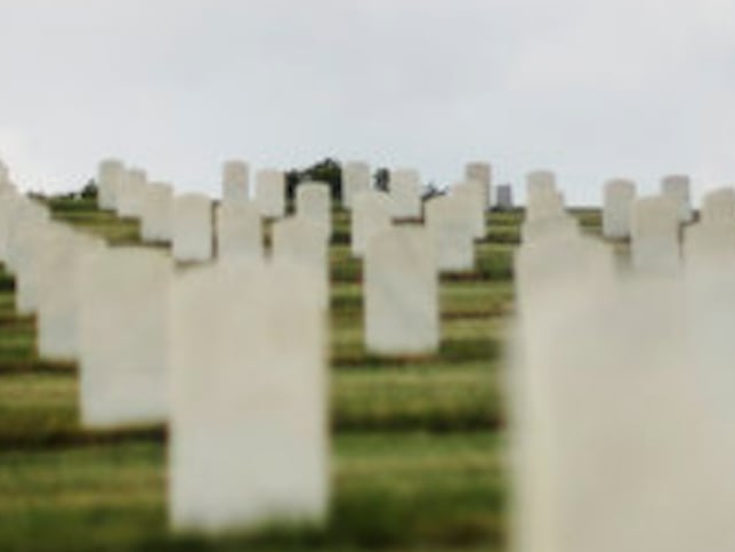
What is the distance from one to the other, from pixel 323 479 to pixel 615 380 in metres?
5.49

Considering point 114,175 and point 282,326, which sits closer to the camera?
point 282,326

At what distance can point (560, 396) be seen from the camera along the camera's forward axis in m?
7.01

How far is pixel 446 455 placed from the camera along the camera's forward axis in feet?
49.2

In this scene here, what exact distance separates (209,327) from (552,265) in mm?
7711

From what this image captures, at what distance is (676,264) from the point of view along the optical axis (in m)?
26.6

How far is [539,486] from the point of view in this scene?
7106 mm

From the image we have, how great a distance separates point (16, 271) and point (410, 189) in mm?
11535

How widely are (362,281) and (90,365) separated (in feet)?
38.9

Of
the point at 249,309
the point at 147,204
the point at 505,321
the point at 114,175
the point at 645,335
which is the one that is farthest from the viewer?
the point at 114,175

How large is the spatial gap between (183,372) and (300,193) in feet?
73.7

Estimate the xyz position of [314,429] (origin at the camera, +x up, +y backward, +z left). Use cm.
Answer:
(-77, -1231, 27)

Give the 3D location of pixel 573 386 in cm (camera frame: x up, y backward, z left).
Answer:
(-32, -702, -59)

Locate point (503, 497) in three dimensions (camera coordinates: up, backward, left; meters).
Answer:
(-1.18, -12.98, -0.73)

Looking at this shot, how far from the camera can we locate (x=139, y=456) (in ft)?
51.9

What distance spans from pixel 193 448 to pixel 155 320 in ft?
16.2

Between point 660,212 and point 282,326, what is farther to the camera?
point 660,212

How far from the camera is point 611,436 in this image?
7.04m

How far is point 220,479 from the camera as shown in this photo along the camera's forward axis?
12.3m

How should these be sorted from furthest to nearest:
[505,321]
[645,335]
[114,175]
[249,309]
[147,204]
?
[114,175], [147,204], [505,321], [249,309], [645,335]

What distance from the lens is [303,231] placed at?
951 inches

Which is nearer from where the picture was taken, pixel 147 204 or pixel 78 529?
pixel 78 529

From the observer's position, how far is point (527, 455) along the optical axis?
7286 mm
